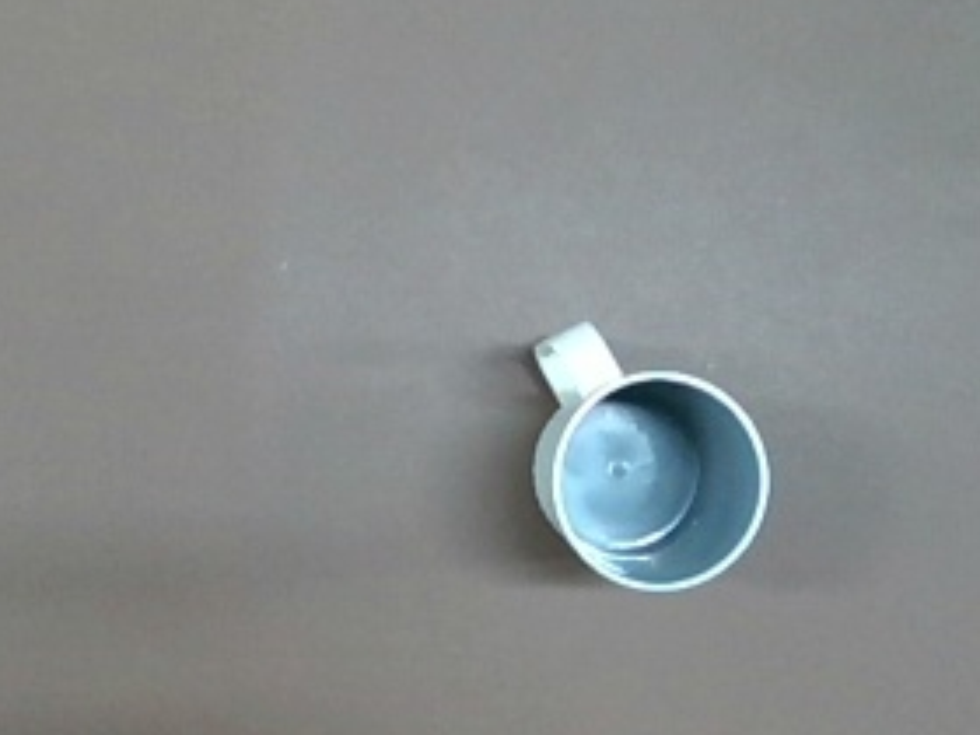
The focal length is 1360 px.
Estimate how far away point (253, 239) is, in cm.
59.4
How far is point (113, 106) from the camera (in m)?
0.59
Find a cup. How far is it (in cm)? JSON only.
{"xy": [645, 456], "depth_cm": 59.1}
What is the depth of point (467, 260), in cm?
59.4
